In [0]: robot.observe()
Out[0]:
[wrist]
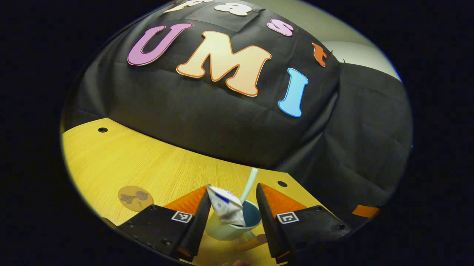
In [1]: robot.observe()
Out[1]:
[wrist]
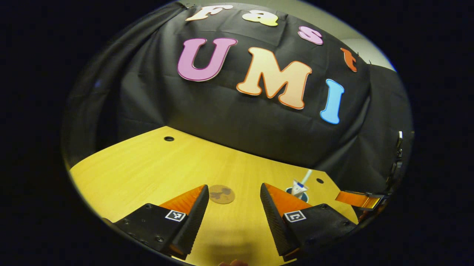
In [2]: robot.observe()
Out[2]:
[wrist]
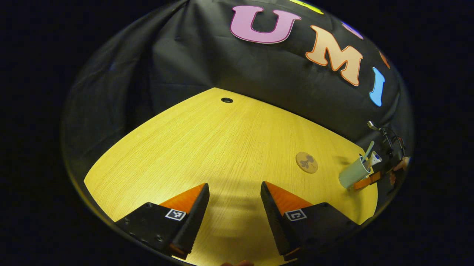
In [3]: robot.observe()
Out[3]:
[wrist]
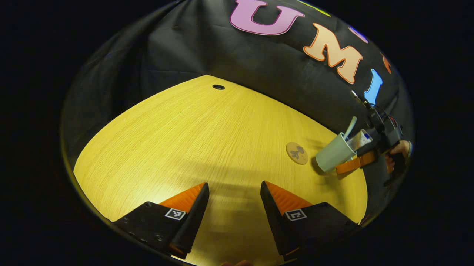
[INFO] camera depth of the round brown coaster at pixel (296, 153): 298 mm
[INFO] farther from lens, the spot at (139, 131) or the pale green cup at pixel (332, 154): the pale green cup at pixel (332, 154)
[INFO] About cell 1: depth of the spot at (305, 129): 561 mm
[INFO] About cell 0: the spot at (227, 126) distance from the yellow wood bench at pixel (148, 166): 348 mm
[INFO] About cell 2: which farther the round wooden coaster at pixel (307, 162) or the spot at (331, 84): the spot at (331, 84)
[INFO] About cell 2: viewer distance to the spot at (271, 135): 345 mm
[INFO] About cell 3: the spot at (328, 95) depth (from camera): 442 mm
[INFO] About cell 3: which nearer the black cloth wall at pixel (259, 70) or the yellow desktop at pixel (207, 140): the yellow desktop
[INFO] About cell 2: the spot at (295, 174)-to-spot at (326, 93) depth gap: 186 mm
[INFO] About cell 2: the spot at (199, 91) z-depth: 590 mm
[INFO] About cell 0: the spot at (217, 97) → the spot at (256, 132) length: 249 mm
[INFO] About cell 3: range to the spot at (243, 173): 197 mm
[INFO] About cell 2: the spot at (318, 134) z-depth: 446 mm
